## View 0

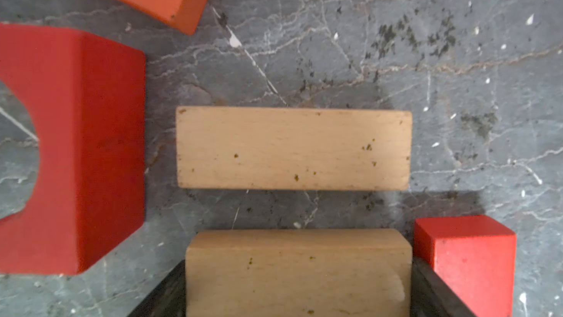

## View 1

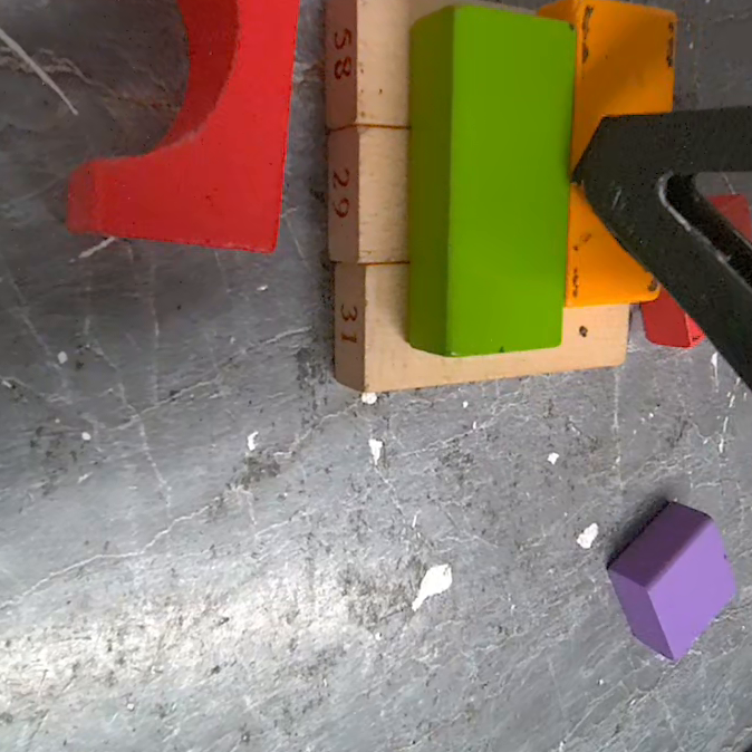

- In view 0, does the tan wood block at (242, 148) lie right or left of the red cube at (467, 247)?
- left
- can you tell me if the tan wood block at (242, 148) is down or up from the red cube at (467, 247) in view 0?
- up
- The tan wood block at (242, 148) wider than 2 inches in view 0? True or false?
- false
